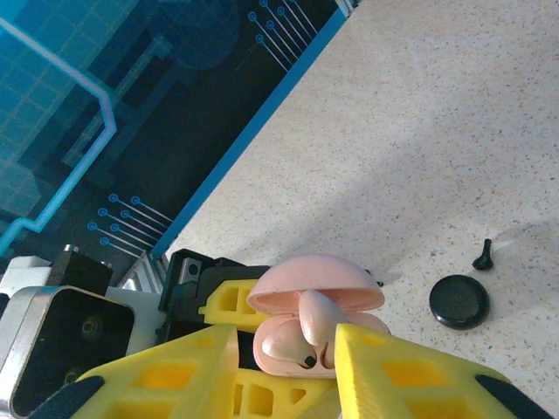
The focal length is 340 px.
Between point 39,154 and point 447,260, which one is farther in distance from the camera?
point 39,154

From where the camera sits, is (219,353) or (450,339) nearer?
(219,353)

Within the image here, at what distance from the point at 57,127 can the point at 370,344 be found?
2.281ft

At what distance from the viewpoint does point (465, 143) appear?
1.279ft

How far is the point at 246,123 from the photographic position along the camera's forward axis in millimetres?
780

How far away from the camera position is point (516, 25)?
0.425 m

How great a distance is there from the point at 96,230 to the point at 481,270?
686 millimetres

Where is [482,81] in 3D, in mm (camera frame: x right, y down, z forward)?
(249, -162, 417)

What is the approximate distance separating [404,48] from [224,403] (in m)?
0.596

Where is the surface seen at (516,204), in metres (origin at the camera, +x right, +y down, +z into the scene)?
(0.225, -0.008, 0.323)

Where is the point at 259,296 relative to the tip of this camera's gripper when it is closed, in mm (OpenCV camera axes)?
(-9, -6, 26)

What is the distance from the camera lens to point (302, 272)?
11.4 centimetres

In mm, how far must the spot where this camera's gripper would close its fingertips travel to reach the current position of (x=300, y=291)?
22

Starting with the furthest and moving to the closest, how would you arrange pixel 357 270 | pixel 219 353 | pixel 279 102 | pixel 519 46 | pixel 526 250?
1. pixel 279 102
2. pixel 519 46
3. pixel 526 250
4. pixel 357 270
5. pixel 219 353

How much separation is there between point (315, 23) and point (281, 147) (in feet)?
1.150

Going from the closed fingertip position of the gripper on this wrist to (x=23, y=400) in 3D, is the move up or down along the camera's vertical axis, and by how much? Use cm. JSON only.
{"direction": "down", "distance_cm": 2.3}

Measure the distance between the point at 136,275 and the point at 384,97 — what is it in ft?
1.998

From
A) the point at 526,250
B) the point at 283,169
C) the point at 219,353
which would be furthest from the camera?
the point at 283,169

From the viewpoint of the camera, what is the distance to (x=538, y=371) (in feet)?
0.840

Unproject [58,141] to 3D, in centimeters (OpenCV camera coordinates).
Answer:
(-40.1, -12.8, 61.0)

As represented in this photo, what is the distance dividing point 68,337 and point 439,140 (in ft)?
1.383

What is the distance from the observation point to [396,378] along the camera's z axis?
7.1 centimetres

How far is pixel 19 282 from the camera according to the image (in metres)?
0.142

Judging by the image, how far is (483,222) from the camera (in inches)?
13.19

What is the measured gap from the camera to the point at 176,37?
0.642m

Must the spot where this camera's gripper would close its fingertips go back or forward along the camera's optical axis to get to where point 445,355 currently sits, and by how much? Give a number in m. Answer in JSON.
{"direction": "back", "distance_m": 0.023}
